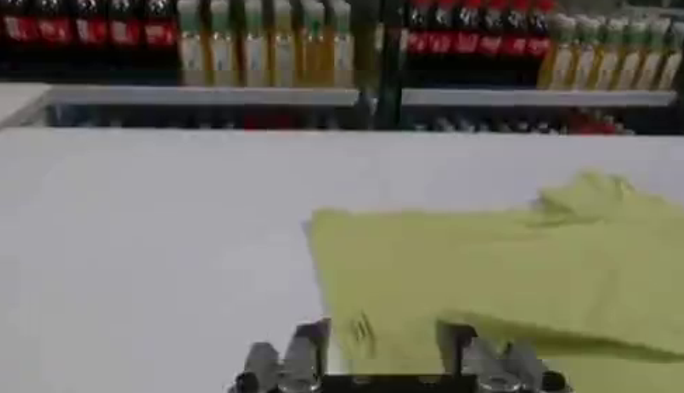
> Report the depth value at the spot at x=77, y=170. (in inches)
21.9 inches
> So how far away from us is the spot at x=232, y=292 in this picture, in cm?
37.3 centimetres
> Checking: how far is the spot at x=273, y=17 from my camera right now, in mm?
1138 millimetres
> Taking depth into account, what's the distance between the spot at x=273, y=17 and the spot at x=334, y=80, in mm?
209 millimetres
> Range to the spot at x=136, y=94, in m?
1.108 metres
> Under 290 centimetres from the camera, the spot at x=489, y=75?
yes
